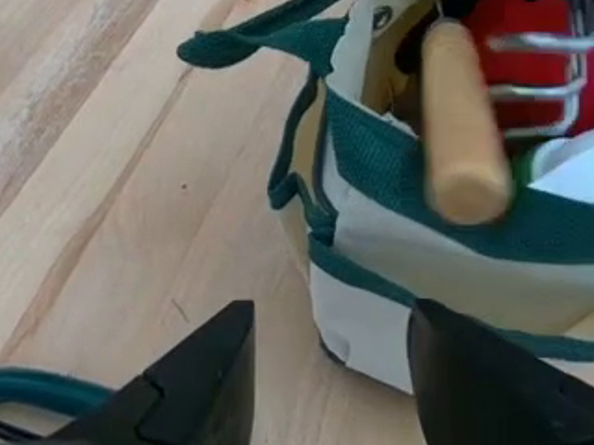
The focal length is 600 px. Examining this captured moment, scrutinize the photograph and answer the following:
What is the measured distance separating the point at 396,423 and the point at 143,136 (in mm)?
194

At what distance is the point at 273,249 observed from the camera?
294 mm

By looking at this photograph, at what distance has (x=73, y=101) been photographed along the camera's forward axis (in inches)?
13.12

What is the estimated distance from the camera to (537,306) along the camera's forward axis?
0.173 metres

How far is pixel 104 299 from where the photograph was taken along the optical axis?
271 mm

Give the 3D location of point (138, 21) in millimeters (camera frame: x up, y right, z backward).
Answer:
(127, -100, -375)

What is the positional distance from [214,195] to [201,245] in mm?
30

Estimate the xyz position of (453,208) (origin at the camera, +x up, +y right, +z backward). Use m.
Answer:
(0.003, 0.037, -0.146)

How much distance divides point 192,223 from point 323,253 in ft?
0.428

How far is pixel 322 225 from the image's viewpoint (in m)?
0.178

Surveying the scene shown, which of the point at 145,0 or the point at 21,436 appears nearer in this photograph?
the point at 21,436

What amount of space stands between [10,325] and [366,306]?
0.534 ft

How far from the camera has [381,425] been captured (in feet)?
0.829

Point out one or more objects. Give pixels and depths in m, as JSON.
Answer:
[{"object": "red glove", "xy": [526, 17], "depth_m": 0.184}]

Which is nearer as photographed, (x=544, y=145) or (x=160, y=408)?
(x=160, y=408)

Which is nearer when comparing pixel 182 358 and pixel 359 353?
pixel 182 358

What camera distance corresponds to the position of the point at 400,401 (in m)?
0.259

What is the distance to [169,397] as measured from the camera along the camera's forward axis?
6.8cm
